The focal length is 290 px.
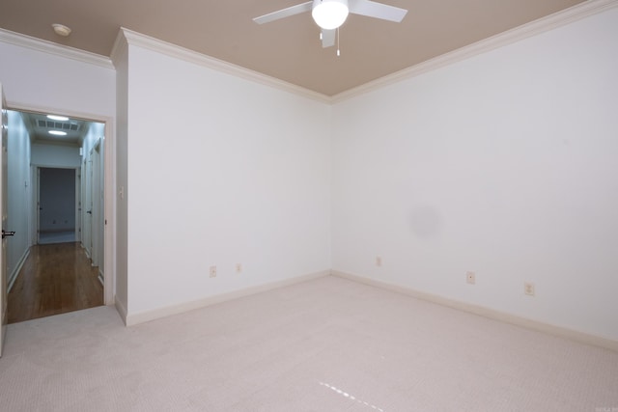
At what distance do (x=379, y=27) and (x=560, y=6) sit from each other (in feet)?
4.60

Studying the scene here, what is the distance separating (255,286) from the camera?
3.68 metres

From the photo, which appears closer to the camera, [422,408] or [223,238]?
[422,408]

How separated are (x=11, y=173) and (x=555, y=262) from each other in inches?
261

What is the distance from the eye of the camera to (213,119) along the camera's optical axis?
10.8 ft

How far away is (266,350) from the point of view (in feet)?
7.47

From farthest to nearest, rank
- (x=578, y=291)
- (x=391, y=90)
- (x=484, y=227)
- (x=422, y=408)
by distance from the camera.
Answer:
(x=391, y=90)
(x=484, y=227)
(x=578, y=291)
(x=422, y=408)

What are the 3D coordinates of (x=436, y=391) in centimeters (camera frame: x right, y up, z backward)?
(78, -113, -180)

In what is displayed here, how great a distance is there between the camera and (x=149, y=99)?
2.85 metres

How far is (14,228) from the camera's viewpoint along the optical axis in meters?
4.41

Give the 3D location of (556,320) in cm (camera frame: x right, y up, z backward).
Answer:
(215, -100, -256)

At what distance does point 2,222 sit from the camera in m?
2.38

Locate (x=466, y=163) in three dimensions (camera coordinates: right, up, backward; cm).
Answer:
(166, 45, -310)

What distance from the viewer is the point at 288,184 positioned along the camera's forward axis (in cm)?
407

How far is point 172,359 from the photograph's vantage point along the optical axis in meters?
2.15

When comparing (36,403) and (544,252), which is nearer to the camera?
(36,403)

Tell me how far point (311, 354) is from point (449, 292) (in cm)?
184

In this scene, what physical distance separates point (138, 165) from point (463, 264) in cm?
343

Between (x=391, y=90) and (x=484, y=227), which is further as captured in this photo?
(x=391, y=90)

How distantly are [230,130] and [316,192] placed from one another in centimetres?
158

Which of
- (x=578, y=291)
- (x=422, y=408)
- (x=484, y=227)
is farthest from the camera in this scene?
(x=484, y=227)

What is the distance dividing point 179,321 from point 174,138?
181 cm

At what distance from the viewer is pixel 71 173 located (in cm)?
1112
